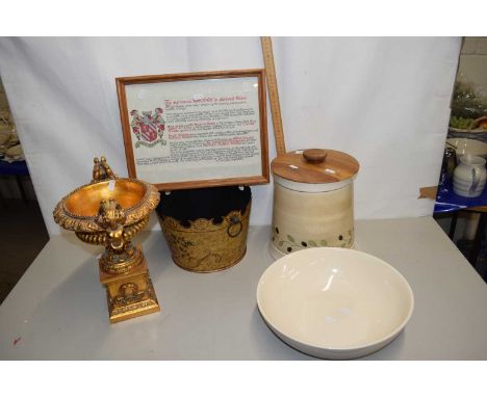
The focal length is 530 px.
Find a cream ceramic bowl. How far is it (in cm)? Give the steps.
Location: (334, 301)
Opposite edges: (257, 295), (411, 310)
Apparent span = √((411 - 257)² + (310 - 295)²) = 155 px
Real span ≈ 35.8 cm
Depth = focal length × real span / apparent span = 530 × 35.8 / 155 = 122.4 cm
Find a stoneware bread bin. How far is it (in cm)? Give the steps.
Location: (312, 201)
Opposite edges: (301, 248), (325, 149)
Apparent span = √((325 - 301)² + (248 - 149)²) = 102 px
Real span ≈ 25.5 cm
Depth = focal length × real span / apparent span = 530 × 25.5 / 102 = 132.5 cm
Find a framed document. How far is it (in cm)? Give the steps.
Location: (196, 128)
Opposite edges: (122, 123), (266, 133)
Apparent span = √((266 - 122)² + (133 - 123)²) = 144 px
Real span ≈ 37.8 cm
Depth = focal length × real span / apparent span = 530 × 37.8 / 144 = 139.1 cm
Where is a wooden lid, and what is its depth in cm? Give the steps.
Location: (315, 165)
Opposite edges: (271, 165), (359, 166)
Apparent span = √((359 - 271)² + (166 - 165)²) = 88 px
Real span ≈ 22.1 cm
Depth = focal length × real span / apparent span = 530 × 22.1 / 88 = 133.1 cm
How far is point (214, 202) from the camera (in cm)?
149.6
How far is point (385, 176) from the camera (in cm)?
151.8
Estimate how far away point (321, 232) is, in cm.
132.1
